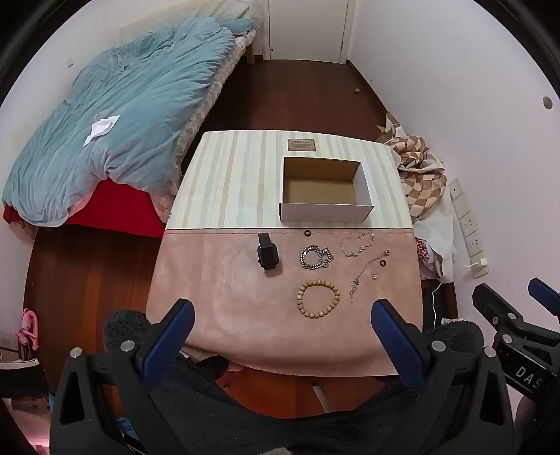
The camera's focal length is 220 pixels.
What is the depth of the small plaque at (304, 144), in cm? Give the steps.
Physical span ~ 7.5 cm
Edge pixels: (287, 144), (315, 145)
Span in pixels = sqrt((315 - 287)**2 + (145 - 144)**2) = 28 px
Depth = focal length * physical span / span in pixels = 220 * 7.5 / 28 = 58.9 cm
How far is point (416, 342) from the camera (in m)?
0.07
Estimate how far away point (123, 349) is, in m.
0.06
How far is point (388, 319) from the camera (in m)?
0.09
